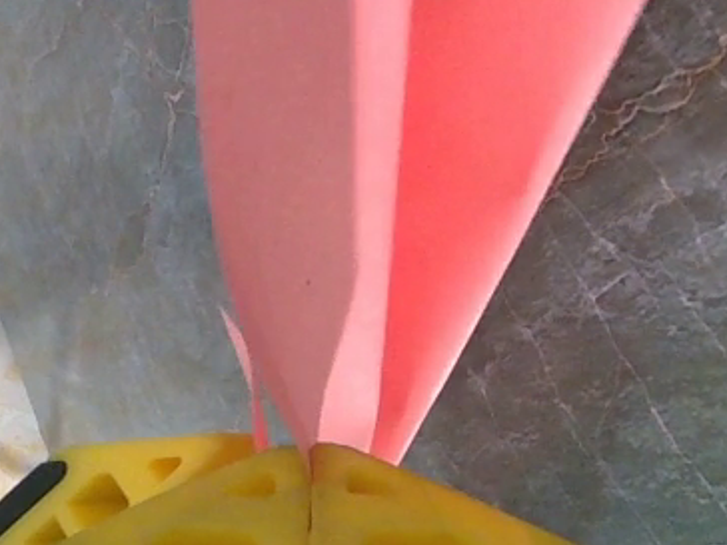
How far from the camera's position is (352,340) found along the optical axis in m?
0.119

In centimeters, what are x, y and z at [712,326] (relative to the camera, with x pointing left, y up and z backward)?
(-5.2, -0.8, -12.0)

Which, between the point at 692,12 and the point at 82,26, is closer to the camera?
the point at 692,12

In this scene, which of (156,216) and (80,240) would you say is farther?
(80,240)

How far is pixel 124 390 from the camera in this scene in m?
0.387

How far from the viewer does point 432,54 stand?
118mm

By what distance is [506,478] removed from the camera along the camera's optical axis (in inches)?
6.80

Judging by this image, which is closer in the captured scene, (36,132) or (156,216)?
(156,216)

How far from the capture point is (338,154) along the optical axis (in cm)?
11.3

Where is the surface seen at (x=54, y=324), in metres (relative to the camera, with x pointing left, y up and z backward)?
(0.187, -0.031, -0.467)

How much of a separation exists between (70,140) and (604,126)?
26.6cm

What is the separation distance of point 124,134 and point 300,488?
22.1cm

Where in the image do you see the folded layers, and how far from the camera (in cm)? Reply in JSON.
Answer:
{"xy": [348, 78], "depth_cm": 10.8}

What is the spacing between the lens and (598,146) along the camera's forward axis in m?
0.123

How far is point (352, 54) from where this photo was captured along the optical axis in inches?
4.22

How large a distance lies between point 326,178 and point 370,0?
1.05 inches

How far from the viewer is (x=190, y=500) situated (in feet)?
0.253

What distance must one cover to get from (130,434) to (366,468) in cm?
35.1
